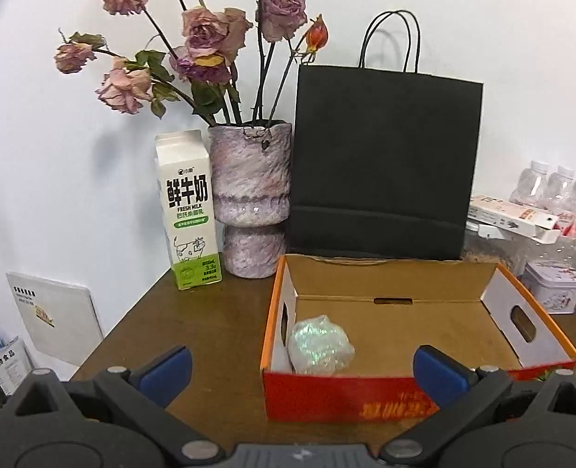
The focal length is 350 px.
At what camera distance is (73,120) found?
2.108 ft

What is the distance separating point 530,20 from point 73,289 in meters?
1.20

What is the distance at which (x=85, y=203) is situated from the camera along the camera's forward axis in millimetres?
713

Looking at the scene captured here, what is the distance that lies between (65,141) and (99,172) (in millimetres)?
131

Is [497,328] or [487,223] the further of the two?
[487,223]

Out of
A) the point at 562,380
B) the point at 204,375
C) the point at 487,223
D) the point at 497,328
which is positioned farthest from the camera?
the point at 487,223

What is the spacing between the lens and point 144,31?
54.5cm

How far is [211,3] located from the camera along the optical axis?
0.51 metres

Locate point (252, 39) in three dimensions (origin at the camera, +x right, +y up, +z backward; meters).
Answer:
(-0.062, 0.328, -0.520)

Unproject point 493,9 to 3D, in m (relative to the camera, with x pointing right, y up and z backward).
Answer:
(0.333, 0.385, -0.414)

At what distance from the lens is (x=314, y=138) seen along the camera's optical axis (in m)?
0.46

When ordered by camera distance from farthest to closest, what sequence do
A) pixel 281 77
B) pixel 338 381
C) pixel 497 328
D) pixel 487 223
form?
pixel 281 77, pixel 487 223, pixel 497 328, pixel 338 381

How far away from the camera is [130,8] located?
36.6 cm

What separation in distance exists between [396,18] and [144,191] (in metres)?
0.57

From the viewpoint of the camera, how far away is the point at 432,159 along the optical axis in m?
0.43

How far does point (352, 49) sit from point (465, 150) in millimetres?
244

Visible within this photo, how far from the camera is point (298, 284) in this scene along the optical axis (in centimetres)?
48.8

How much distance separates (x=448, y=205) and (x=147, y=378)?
1.453 ft

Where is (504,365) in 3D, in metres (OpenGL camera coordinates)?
(0.267, -0.158, -0.345)

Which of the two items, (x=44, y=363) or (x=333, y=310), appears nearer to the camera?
(x=333, y=310)

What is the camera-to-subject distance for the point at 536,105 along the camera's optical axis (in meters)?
0.45

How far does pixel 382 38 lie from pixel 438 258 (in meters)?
0.36
